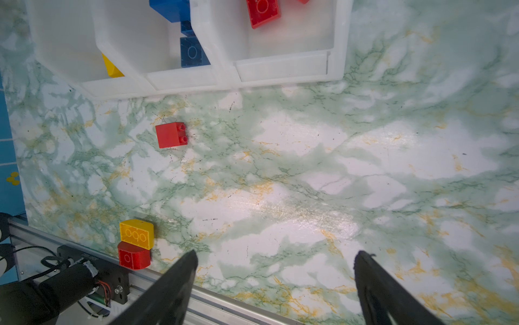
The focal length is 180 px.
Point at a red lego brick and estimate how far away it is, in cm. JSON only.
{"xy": [172, 137], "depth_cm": 26.2}
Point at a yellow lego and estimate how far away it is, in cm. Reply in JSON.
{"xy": [136, 229], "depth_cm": 30.3}
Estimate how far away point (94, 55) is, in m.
0.270
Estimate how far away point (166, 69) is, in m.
0.251
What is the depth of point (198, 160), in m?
0.273
